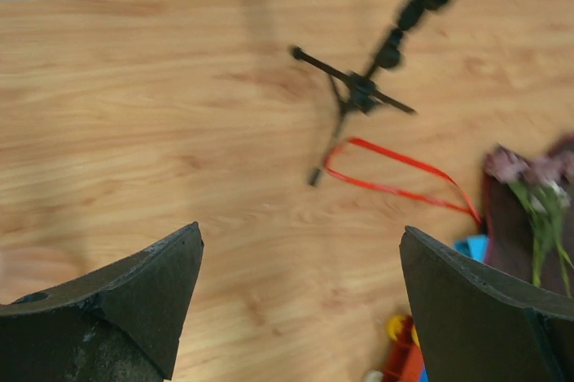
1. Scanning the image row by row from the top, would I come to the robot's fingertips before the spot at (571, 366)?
Yes.
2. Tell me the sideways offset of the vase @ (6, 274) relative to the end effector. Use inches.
Left: 8.2 inches.
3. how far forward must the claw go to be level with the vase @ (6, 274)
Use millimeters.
27 millimeters.
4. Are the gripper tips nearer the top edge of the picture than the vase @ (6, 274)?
Yes.
